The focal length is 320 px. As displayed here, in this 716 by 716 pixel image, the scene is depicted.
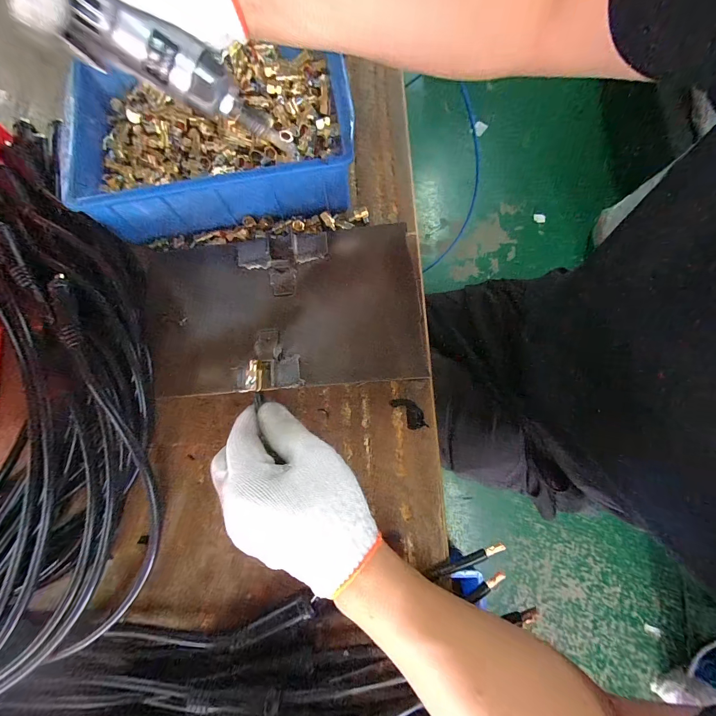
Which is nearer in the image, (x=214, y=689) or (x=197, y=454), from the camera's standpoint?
(x=214, y=689)

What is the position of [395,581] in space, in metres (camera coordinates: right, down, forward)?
(0.024, 0.146, 0.210)

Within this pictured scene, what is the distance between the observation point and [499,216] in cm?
123.6

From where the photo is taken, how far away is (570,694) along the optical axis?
0.749 ft

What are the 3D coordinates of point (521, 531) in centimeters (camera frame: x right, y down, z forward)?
(51.0, 53.9, 100.2)

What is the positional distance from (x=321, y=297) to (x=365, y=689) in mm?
342

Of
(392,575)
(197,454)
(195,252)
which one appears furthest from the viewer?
(195,252)

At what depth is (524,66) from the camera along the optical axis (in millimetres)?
276

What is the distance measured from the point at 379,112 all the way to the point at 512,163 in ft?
3.484

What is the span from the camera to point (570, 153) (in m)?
1.161

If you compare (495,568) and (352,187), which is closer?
(352,187)

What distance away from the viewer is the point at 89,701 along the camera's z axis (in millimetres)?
261

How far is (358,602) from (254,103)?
1.555ft

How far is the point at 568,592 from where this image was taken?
0.951m

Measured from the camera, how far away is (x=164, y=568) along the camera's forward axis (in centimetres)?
30.6

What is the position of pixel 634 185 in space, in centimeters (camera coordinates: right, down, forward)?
(96.1, -59.8, 111.7)

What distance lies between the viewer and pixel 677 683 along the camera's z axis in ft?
2.847

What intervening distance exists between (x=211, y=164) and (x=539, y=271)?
1.160 metres

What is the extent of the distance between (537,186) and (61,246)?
4.732 ft

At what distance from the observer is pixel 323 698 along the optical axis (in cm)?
24.6

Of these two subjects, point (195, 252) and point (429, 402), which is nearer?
point (429, 402)

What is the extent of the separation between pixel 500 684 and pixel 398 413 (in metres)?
0.206

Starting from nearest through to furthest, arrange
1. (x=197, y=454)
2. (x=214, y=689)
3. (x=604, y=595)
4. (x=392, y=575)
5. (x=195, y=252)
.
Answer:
(x=392, y=575)
(x=214, y=689)
(x=197, y=454)
(x=195, y=252)
(x=604, y=595)
